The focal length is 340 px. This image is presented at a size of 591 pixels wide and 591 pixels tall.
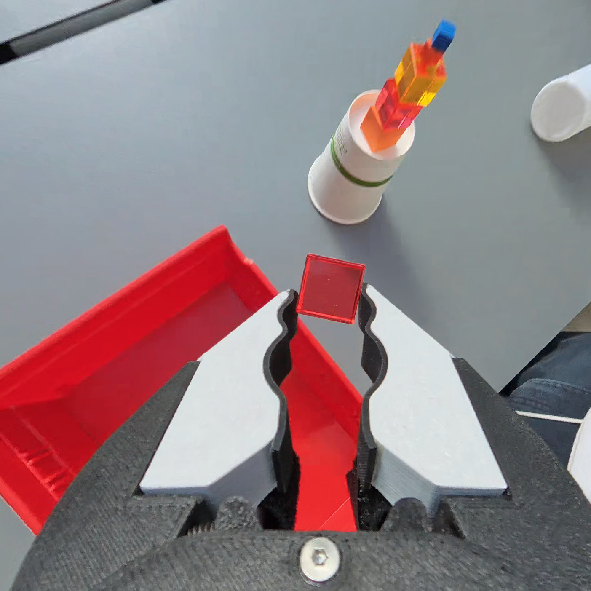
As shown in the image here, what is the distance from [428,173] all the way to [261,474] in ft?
1.44

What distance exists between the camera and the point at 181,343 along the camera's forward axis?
0.35 metres

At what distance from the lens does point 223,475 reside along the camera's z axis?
0.212ft

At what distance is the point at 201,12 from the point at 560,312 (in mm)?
564

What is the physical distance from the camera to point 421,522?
52 millimetres

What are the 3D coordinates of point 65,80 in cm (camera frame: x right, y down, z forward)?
(-22.1, -20.8, 38.1)

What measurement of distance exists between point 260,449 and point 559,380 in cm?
42.1

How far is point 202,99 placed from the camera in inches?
15.69

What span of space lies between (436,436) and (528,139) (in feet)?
1.79

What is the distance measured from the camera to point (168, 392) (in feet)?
0.28

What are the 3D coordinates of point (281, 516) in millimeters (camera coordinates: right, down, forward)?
(-6, 111, 162)

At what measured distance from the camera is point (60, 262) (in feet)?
1.15

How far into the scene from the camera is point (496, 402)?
74 mm

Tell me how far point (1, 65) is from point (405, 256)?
46.0cm

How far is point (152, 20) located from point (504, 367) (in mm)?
559

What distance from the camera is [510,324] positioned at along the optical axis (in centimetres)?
40.4

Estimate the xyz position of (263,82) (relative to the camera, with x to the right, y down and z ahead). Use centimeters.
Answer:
(-3.2, -23.7, 41.3)

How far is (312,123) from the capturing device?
0.41 meters
